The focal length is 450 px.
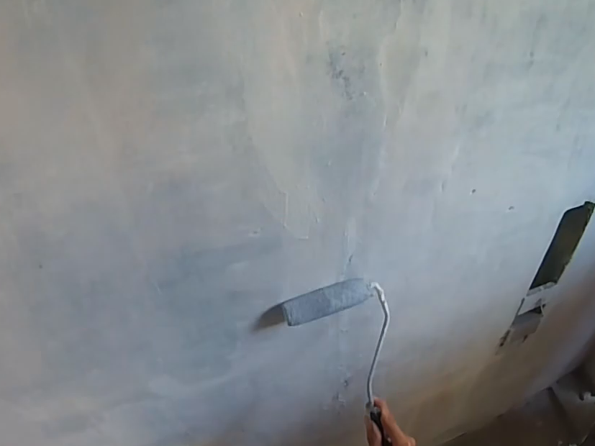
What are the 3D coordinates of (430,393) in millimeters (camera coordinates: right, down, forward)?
(327, 400, 979)

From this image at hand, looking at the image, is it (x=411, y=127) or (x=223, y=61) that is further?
(x=411, y=127)

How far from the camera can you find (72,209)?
37.0 centimetres

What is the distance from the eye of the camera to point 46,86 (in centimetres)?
29.5

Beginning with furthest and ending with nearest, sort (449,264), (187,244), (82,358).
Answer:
(449,264)
(82,358)
(187,244)

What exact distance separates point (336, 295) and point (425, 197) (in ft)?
0.537

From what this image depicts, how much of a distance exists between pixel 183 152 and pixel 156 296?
0.600 feet

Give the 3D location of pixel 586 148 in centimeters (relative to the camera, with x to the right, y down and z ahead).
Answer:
(44.7, -12.9, 57.9)

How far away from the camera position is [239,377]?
2.079 feet

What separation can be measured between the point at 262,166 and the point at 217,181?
45 mm

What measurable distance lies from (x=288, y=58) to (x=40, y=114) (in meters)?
0.209

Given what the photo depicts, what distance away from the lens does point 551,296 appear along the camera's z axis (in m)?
0.878

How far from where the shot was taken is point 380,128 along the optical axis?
1.439ft

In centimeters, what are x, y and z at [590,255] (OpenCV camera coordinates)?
(65.1, 4.9, 83.1)

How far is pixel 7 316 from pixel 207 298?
9.36 inches

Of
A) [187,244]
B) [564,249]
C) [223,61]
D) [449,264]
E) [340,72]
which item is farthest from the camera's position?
[564,249]

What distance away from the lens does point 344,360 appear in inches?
28.27

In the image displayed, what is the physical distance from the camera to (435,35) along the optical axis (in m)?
0.389

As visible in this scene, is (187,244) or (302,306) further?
(302,306)

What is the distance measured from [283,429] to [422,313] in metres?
0.359

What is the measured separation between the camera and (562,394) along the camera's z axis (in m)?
1.424

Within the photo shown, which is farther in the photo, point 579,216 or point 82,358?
point 579,216

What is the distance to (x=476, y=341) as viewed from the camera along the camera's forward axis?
0.871 m
